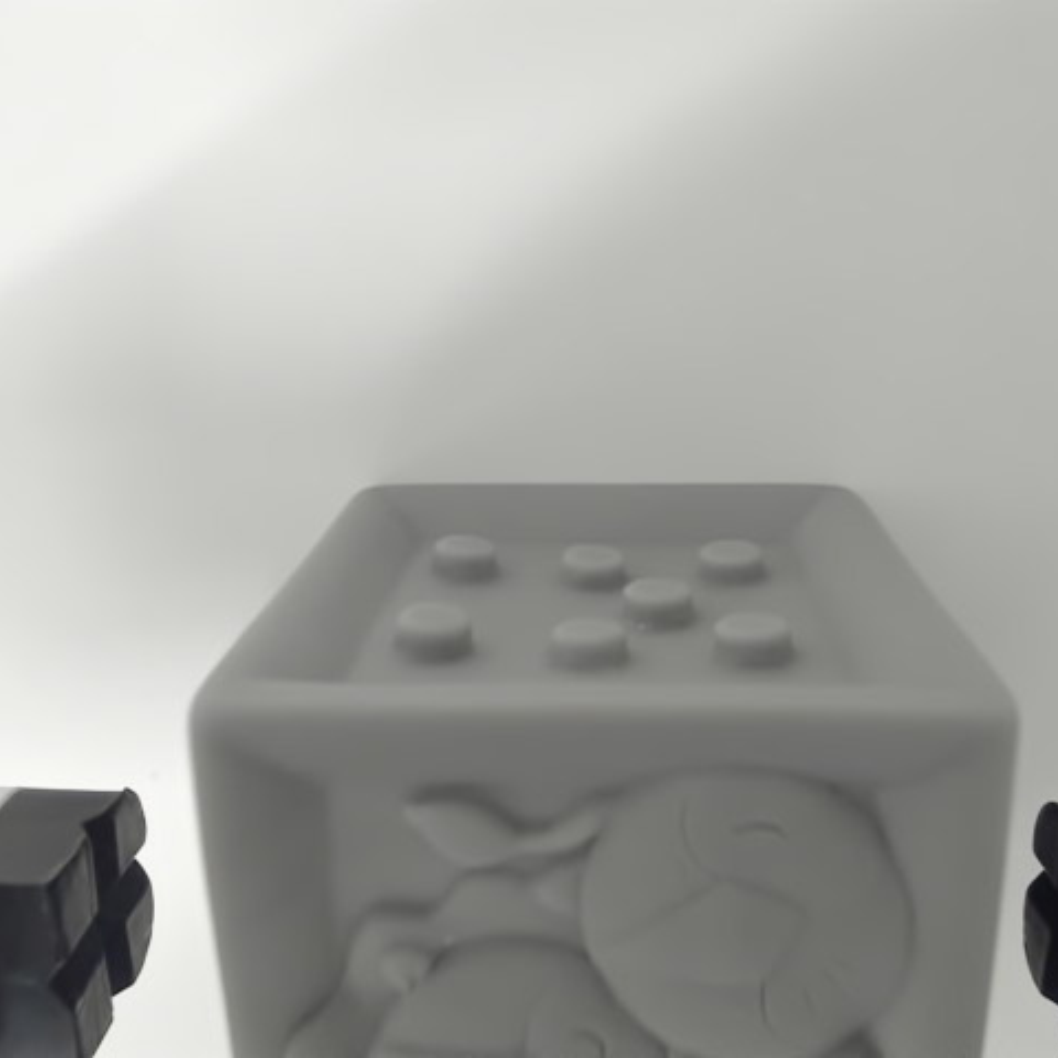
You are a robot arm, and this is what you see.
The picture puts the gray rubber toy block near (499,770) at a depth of 3 inches.
